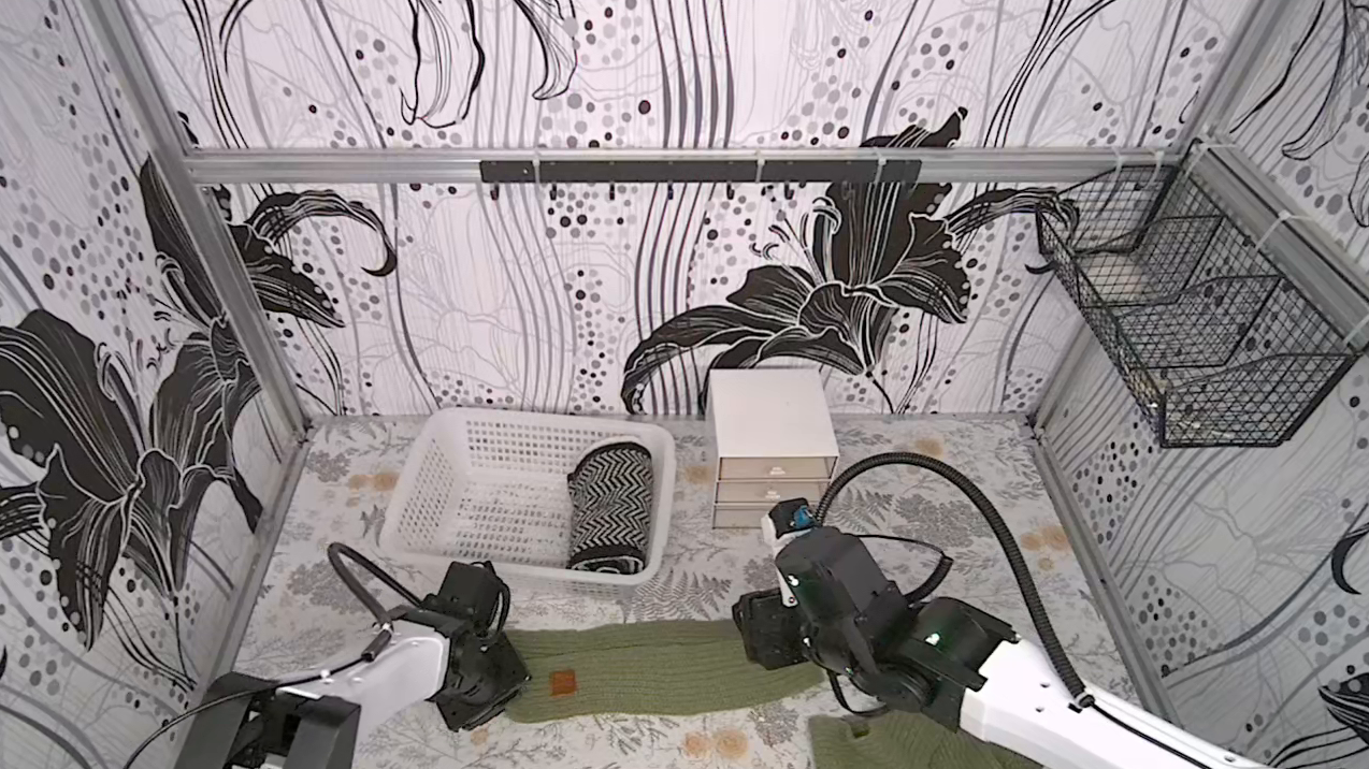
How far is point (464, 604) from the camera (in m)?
0.766
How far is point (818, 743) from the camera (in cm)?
89.3
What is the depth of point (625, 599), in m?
1.026
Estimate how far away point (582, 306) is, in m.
1.122
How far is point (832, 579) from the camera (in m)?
0.584
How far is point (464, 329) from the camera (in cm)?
114.9
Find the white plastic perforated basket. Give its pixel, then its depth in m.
(472, 492), 1.133 m
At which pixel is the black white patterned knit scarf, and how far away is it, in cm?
(611, 482), 102.9 cm
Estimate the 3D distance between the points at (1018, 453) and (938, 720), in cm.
77.5
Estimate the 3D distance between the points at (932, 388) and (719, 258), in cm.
42.2
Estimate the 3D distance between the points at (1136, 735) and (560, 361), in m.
0.899
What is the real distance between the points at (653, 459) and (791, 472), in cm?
19.3
